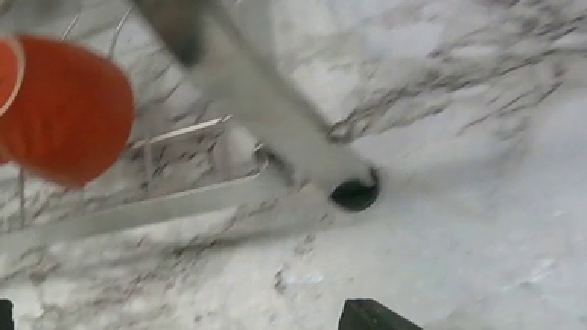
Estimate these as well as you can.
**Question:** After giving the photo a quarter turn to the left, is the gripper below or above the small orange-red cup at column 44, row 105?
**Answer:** above

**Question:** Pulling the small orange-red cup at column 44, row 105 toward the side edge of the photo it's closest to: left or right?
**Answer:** left

